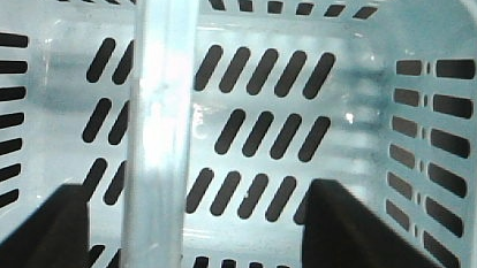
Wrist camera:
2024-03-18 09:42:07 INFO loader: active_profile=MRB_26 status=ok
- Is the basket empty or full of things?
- It looks empty
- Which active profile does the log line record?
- The log line records the active profile as MRB_26.
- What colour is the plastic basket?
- Pale bluish-white
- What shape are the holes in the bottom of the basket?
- They are elongated slots with rounded ends, mostly slanted.
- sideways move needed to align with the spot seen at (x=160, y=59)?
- 0.8cm left.
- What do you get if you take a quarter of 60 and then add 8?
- 23
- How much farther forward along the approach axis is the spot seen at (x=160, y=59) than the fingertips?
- About 1.2cm.
